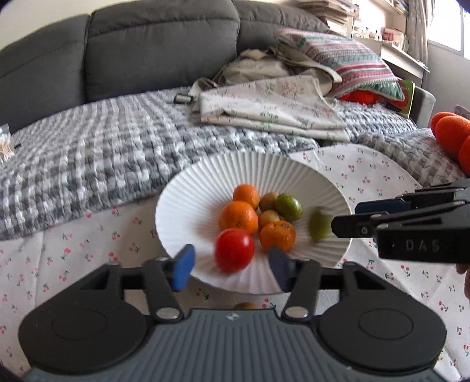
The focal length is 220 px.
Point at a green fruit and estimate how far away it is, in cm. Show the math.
Position in the image: (288, 206)
Opposite edges: (277, 196), (299, 218)
Apparent span = sqrt((299 - 277)^2 + (218 - 196)^2) = 31 px
Actual span: about 3.5 cm
Distance from the camera = focal length * actual span / apparent span = 220 * 3.5 / 31 = 24.8 cm
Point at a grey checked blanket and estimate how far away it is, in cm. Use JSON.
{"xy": [103, 154], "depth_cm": 28.3}
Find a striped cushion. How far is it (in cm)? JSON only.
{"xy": [363, 70], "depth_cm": 47.6}
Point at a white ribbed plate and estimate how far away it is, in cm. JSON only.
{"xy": [191, 202], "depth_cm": 25.8}
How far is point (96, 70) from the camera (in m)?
0.557
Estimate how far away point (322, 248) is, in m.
0.201
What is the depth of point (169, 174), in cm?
29.7
